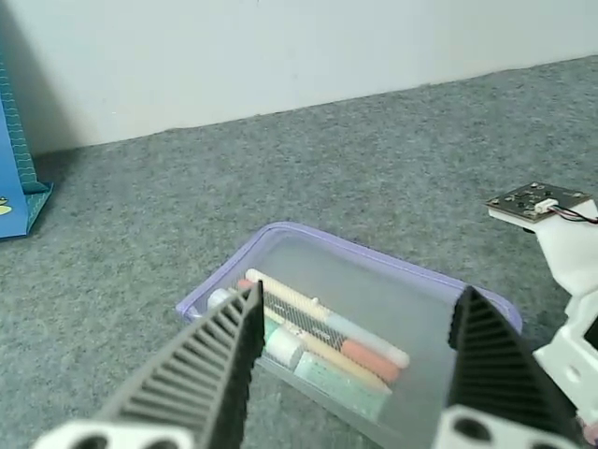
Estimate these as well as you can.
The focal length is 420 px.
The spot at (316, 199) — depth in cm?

The depth is 41.2 centimeters.

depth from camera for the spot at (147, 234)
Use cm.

It's about 40.4 centimeters away.

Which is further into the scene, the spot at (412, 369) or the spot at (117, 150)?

It's the spot at (117, 150).

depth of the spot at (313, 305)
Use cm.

The spot at (313, 305) sits about 32.8 centimeters away.

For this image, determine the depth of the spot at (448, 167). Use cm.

42.4 centimeters or so.

